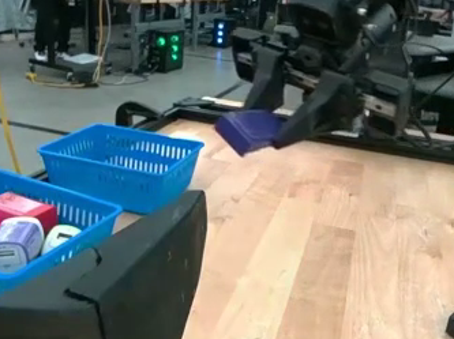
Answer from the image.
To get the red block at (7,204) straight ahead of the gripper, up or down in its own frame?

The gripper should go down.

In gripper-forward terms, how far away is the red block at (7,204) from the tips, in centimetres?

Still 22.7 centimetres.

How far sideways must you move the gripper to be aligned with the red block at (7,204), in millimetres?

Roughly 250 millimetres left.

